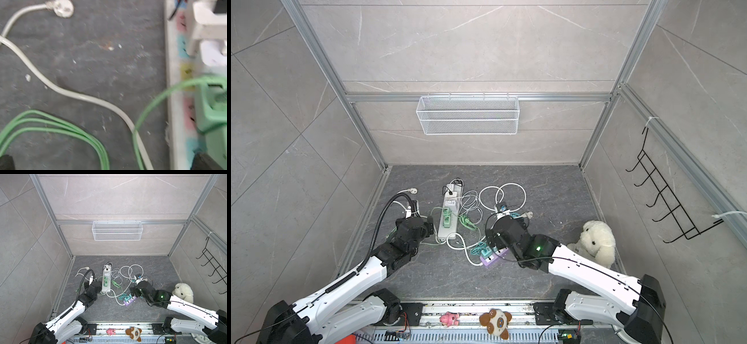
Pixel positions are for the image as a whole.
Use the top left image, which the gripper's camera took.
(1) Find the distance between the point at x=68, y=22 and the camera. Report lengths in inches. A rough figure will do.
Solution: 14 in.
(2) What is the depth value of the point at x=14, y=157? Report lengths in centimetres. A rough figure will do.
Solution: 26 cm.
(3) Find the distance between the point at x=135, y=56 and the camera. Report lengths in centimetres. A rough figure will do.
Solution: 31 cm.
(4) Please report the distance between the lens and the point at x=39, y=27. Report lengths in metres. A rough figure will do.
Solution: 0.35 m.
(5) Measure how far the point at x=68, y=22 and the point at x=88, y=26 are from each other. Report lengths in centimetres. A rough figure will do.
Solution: 4 cm.
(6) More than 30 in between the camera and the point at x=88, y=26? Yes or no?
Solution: No.
